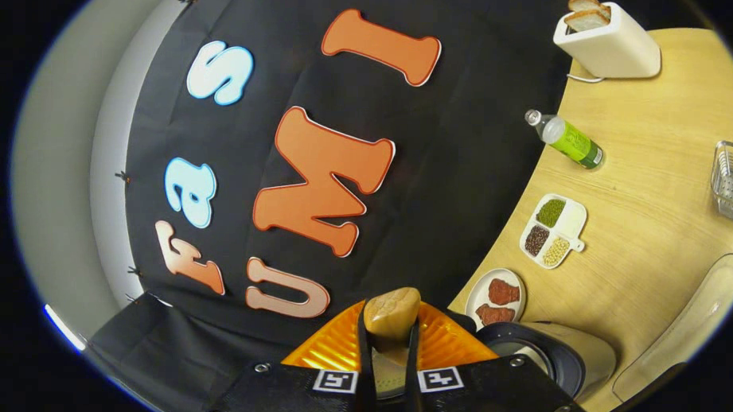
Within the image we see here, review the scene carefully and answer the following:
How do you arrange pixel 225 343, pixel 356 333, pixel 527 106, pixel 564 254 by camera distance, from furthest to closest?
pixel 225 343 > pixel 527 106 > pixel 564 254 > pixel 356 333

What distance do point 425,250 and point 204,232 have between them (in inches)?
28.04

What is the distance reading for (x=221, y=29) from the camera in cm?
48.8

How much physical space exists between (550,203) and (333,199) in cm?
53.8

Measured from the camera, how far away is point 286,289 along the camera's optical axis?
81.3 centimetres

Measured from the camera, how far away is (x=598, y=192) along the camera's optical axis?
1.144ft

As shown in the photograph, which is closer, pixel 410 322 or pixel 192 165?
pixel 410 322

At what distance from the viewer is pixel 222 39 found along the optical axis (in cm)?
50.1

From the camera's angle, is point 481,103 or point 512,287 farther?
point 481,103

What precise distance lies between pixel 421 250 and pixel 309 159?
0.419 meters

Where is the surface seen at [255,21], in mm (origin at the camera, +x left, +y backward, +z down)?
(329, -485, -573)

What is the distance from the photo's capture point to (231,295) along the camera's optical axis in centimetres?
83.2

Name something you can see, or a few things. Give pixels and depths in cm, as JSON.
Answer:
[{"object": "spoon handle", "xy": [391, 312], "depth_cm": 10.4}]

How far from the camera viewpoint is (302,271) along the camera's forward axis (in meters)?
0.759

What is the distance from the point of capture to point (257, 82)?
553mm

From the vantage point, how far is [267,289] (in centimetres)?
81.5

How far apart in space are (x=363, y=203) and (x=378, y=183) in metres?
0.072

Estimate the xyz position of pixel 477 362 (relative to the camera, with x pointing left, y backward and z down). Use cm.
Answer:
(-3.8, -6.8, 6.4)
